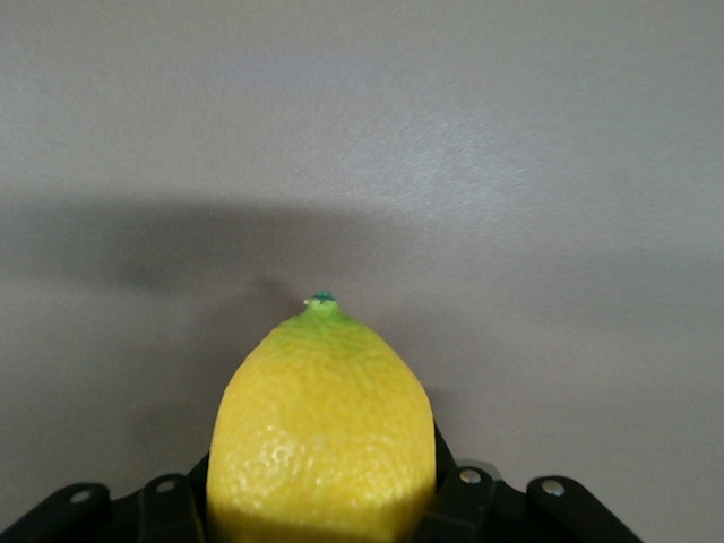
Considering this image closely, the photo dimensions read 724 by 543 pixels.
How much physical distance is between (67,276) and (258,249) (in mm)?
73

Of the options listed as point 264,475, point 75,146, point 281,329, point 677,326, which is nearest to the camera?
point 264,475

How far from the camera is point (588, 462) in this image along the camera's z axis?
19.2 centimetres

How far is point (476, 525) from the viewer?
0.298ft

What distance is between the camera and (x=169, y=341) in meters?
0.171

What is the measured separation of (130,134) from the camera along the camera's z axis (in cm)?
15.8

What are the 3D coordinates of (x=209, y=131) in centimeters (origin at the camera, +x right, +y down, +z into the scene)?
(-5.7, -5.2, 16.0)

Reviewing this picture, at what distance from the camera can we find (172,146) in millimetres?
160

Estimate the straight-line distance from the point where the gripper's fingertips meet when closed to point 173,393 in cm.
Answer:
6.8

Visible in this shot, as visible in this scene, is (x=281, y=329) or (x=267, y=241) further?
(x=267, y=241)

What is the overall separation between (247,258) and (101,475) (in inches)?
4.32

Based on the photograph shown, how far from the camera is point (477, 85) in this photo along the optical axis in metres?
0.163

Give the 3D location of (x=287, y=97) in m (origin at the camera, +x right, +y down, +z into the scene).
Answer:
(-0.028, -0.064, 0.160)

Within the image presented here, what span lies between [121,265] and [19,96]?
68 mm

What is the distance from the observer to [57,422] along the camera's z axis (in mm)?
174

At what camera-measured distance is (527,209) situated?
172 millimetres

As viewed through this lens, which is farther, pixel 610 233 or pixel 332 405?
pixel 610 233

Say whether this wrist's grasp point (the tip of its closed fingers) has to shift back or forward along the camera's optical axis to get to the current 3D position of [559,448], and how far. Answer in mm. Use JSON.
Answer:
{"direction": "forward", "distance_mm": 26}

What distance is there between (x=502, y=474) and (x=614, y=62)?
174mm

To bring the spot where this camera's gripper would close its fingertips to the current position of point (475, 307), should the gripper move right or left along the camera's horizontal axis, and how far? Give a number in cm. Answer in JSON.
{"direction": "right", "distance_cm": 5.6}

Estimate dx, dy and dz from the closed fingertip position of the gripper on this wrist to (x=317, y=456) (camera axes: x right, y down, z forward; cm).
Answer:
(0.0, -1.6, -6.0)

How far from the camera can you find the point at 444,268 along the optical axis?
0.174 m

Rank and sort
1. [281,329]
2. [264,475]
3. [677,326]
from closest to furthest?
1. [264,475]
2. [281,329]
3. [677,326]

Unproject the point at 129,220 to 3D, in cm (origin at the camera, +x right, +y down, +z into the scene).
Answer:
(-8.8, -2.0, 16.3)

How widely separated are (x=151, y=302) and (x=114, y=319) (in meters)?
0.016

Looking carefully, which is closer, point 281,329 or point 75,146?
point 281,329

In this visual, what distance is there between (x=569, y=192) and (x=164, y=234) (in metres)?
0.158
